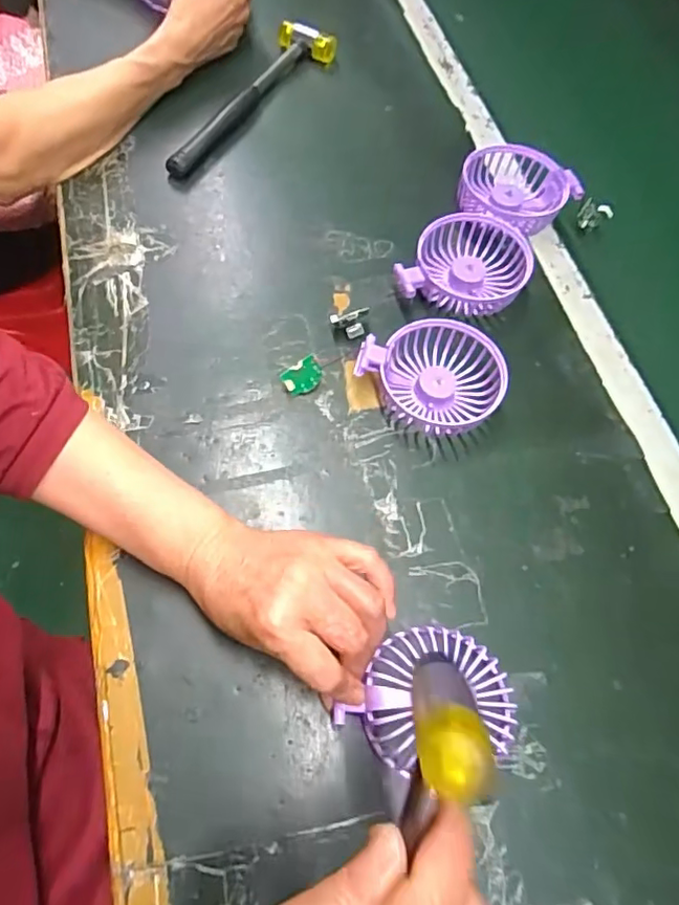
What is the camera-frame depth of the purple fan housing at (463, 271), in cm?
48.9
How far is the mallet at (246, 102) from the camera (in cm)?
58.7
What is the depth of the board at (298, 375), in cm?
45.5
